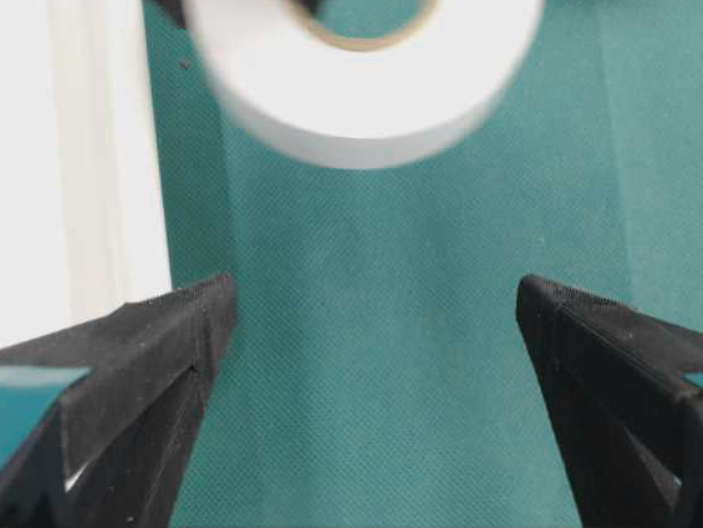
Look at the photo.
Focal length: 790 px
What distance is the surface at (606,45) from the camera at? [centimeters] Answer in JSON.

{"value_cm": 24.6}

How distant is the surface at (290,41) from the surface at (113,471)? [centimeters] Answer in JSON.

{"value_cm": 7.9}

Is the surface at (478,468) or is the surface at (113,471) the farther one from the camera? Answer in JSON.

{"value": "surface at (478,468)"}

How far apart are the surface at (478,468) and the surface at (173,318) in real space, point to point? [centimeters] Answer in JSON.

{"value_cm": 12.5}

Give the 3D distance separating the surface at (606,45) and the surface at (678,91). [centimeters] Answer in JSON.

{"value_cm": 2.6}

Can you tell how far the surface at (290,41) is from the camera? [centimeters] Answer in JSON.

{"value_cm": 13.8}

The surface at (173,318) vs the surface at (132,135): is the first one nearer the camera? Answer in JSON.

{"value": true}

